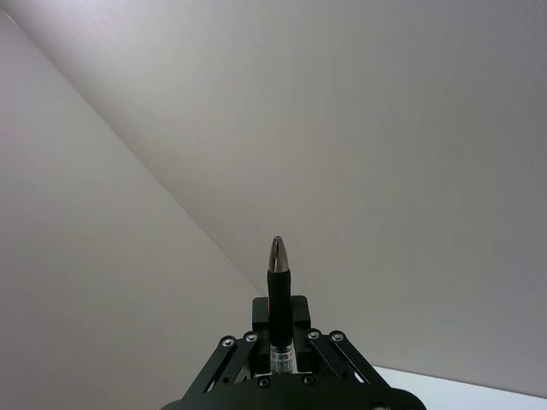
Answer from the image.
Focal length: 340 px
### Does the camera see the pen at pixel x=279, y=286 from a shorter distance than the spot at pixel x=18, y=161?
yep

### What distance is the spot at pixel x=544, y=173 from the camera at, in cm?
23.9 cm

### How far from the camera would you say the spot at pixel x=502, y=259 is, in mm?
311 mm

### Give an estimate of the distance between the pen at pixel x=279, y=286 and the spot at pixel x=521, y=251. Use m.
0.256 m

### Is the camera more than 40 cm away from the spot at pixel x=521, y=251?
nope

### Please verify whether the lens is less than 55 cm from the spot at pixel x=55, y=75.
nope

